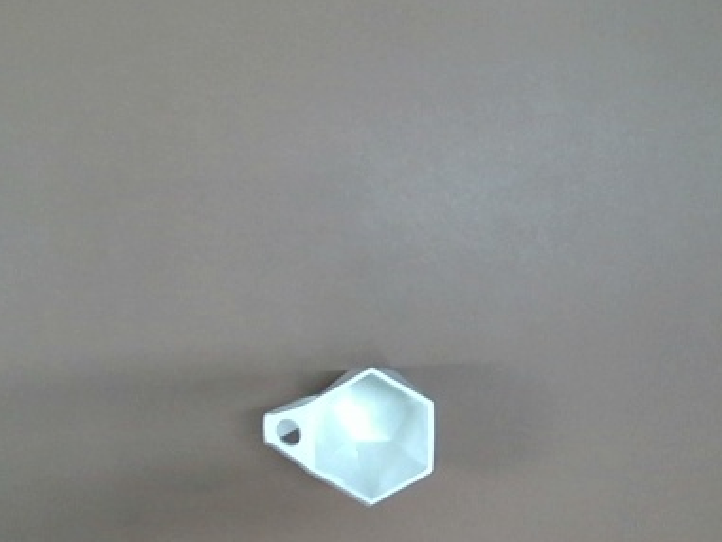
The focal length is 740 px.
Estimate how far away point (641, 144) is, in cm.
51.7
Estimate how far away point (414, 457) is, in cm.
49.2
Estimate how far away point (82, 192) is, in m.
0.532
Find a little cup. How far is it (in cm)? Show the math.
Pixel: (366, 436)
Edges: (299, 467), (432, 407)
Size in pixels = √((432 − 299)² + (467 − 407)²) = 146 px
Actual size ≈ 9.5 cm
Distance from the camera = focal length × actual size / size in pixels = 740 × 9.5 / 146 = 48.2 cm
